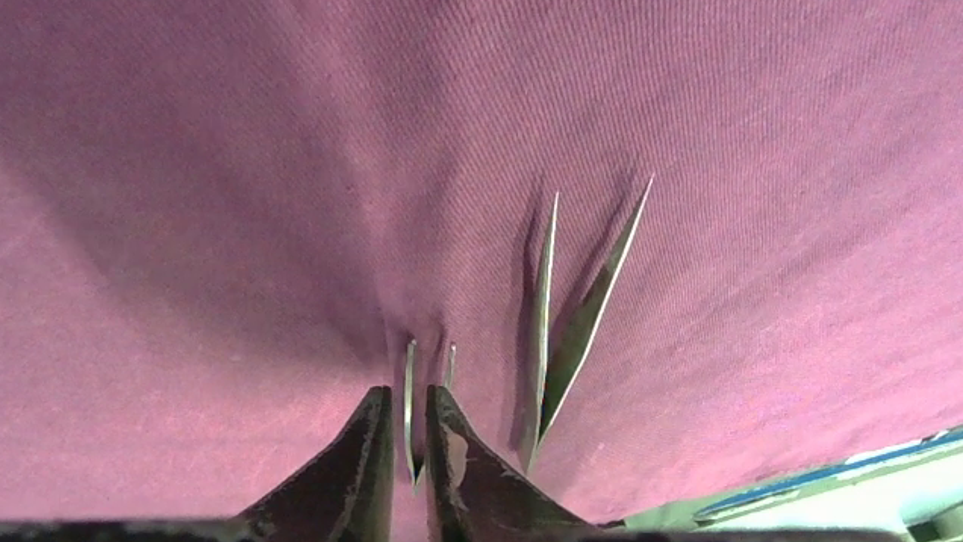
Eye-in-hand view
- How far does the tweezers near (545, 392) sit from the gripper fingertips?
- approximately 4.4cm
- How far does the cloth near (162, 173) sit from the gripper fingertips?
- approximately 7.8cm
